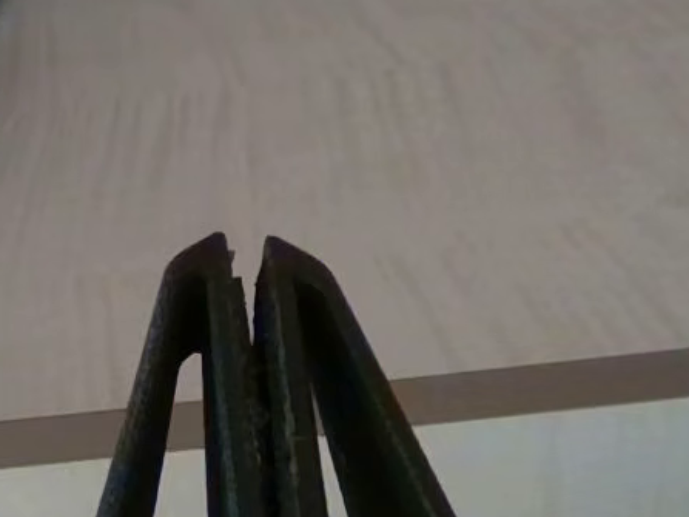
Prompt: Is the surface at (443, 207) less than 0.66 m out from the lens?
Response: Yes.

Prompt: Depth to the surface at (678, 116), please. Measure in m.
Response: 0.415 m.

Prompt: How far is the surface at (79, 5) from me, looking through this camera? Measure in m.
Response: 0.538 m.

Prompt: What is the Euclidean distance between the surface at (79, 5) and the surface at (678, 116)? Measure in m.
Response: 0.307 m.

Prompt: Tell me the distance from the viewpoint to the surface at (529, 272). Measure in m.
Response: 0.338 m.

Prompt: distance camera the surface at (621, 473)
Measure in m.
Response: 0.318 m.

Prompt: What's the distance from my viewpoint to the surface at (114, 218)? Measure in m.
Response: 0.369 m.

